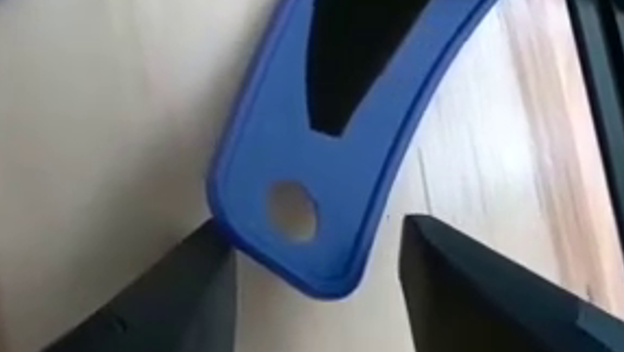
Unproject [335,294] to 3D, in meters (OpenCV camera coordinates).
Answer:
(0.003, 0.018, 0.112)

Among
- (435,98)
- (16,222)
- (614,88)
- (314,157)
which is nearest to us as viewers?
(16,222)

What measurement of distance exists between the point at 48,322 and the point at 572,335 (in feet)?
0.223

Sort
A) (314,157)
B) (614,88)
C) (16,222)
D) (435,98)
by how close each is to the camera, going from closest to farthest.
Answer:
(16,222) < (314,157) < (435,98) < (614,88)

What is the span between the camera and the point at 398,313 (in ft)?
0.421

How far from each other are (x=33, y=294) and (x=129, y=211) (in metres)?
0.018

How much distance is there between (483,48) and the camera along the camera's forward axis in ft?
0.496

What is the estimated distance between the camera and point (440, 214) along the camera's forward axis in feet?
0.453

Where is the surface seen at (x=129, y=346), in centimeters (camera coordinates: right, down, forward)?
(-1.7, 1.6, 6.5)

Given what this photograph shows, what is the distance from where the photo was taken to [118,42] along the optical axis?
111 millimetres

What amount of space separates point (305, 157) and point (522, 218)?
0.055 metres

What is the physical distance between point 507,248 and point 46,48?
9.6cm

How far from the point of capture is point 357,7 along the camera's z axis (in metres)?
0.081

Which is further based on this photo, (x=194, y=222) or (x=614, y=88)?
(x=614, y=88)

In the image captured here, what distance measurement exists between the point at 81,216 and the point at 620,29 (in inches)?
5.30

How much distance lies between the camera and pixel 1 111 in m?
0.100

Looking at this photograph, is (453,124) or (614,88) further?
(614,88)

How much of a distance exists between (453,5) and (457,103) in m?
0.020

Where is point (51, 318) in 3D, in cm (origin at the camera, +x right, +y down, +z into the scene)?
(-3.7, 2.0, 9.8)

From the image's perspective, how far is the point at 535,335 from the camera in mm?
70

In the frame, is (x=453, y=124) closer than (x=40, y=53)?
No

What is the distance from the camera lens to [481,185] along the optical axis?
0.145 m

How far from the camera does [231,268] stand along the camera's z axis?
3.68 inches
